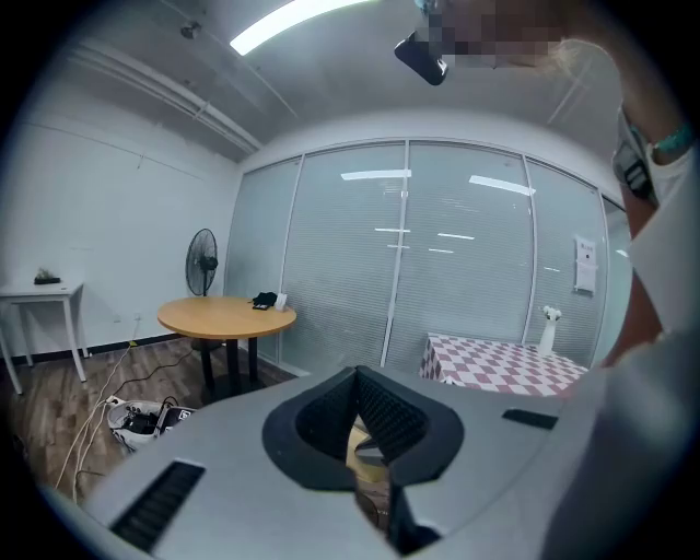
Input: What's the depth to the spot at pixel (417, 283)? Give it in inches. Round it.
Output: 46 inches.
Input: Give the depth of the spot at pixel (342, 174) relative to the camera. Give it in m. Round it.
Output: 1.36 meters.
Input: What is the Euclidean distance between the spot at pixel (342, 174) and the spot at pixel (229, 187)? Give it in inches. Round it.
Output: 69 inches.
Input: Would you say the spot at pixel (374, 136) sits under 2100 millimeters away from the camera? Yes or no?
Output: Yes.
